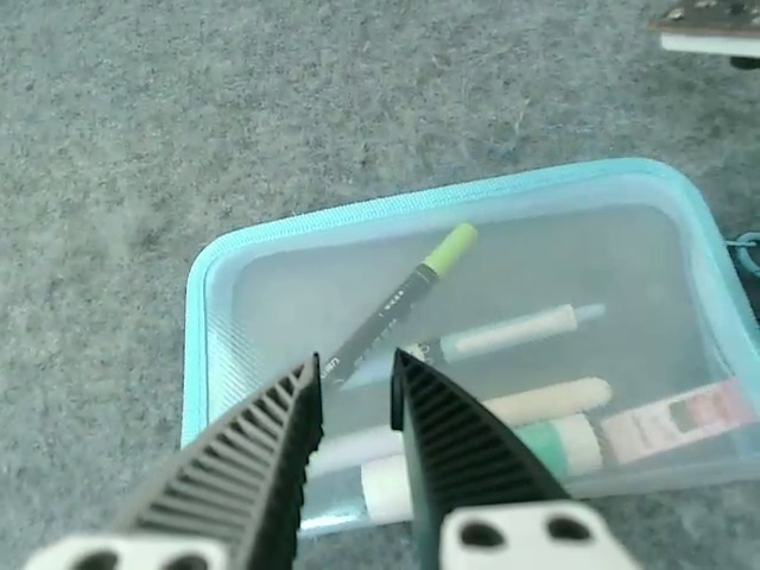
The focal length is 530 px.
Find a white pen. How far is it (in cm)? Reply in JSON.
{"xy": [512, 333], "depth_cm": 16.7}
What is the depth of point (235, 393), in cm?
17.3
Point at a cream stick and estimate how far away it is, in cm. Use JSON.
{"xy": [546, 398], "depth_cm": 15.9}
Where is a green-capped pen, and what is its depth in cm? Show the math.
Position in the image: (405, 297)
Opposite edges: (331, 376), (472, 225)
Size in the image = √((472 − 331)² + (376 − 225)²) = 207 px
True size ≈ 6.7 cm
Distance = focal length × true size / size in the image = 530 × 6.7 / 207 = 17.2 cm
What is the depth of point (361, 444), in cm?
16.2
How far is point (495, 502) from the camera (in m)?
0.072
